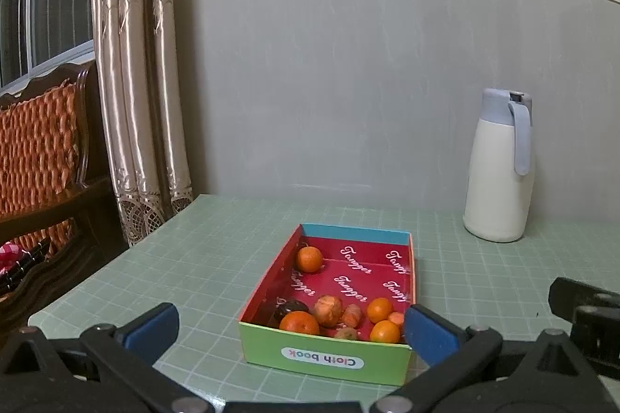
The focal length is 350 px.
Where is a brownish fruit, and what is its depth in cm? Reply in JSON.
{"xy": [329, 307], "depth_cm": 37.3}
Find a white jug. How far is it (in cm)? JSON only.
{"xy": [502, 159], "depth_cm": 48.1}
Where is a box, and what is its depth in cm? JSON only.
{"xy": [367, 265], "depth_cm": 50.2}
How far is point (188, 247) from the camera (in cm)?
57.6
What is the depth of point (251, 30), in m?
0.680
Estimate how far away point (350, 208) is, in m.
0.717
